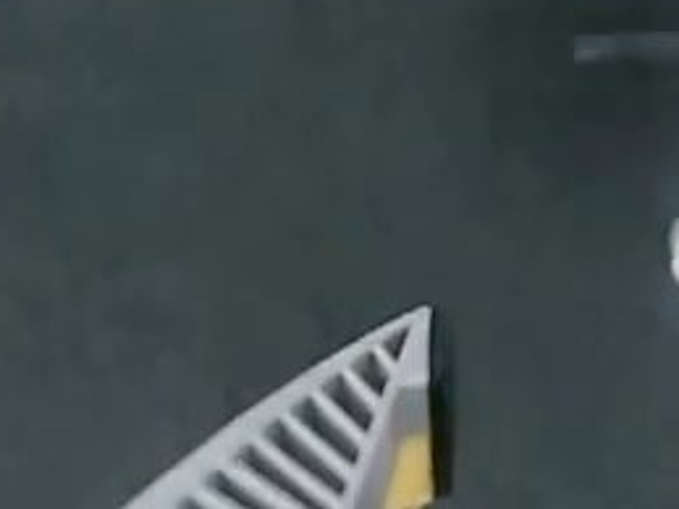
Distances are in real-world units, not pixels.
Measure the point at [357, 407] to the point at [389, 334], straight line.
Approximately 0.8 centimetres
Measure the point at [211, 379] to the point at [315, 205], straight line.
Approximately 3.1 centimetres
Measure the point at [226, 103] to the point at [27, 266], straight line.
Approximately 4.1 centimetres
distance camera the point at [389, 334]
Approximately 11.5 centimetres
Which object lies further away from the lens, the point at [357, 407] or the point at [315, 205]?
The point at [315, 205]
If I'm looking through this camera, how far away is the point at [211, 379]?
Approximately 18.7 centimetres
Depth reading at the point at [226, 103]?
Approximately 18.1 centimetres
